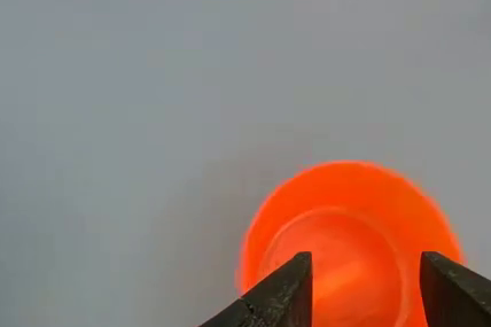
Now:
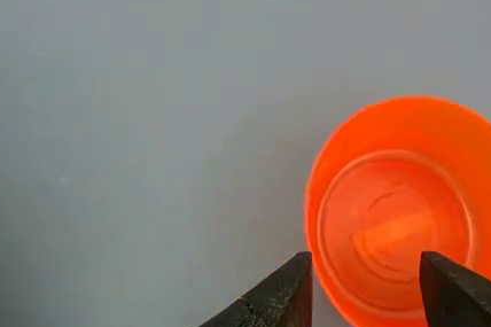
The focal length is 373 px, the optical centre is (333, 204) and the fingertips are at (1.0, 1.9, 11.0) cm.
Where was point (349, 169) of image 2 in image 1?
[287, 225]
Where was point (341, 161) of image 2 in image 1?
[278, 219]
